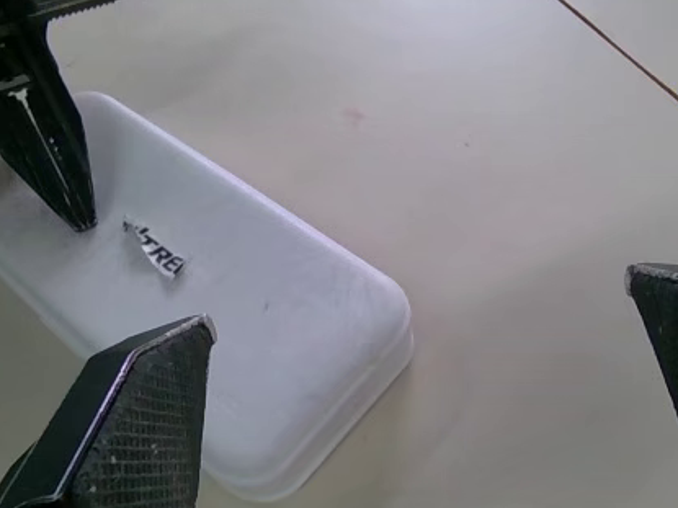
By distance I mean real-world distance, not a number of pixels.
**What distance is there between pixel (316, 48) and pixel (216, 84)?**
5.6 centimeters

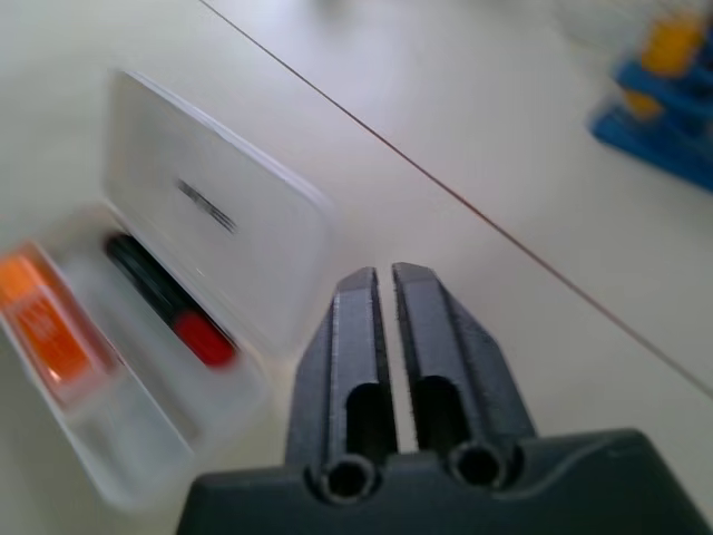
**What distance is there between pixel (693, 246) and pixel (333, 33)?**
39.3 centimeters

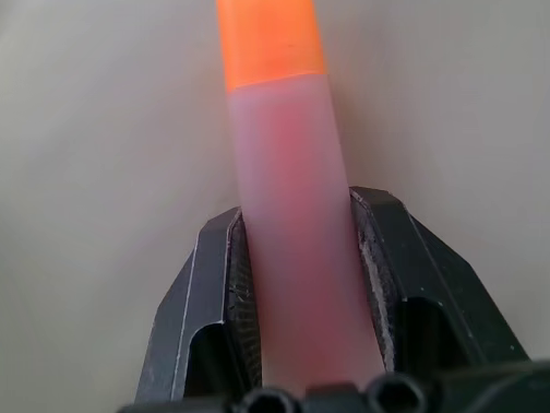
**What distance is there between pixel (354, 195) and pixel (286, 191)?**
1.4 centimeters

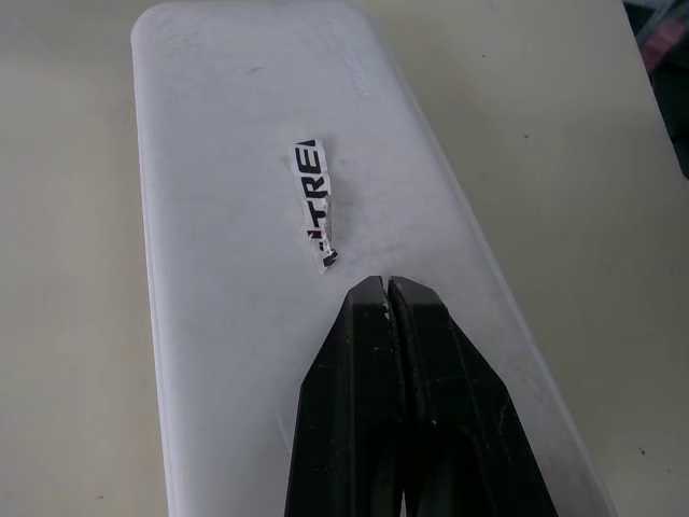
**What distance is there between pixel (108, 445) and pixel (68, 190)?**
7.0 centimeters

